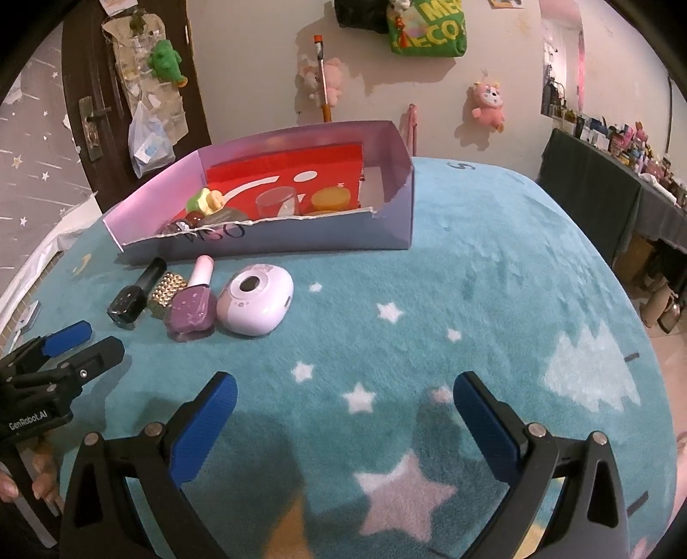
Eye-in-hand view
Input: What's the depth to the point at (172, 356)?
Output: Approximately 14.9 centimetres.
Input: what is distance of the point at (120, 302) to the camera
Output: Approximately 16.5 centimetres.
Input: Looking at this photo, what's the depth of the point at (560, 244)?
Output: Approximately 19.5 centimetres.
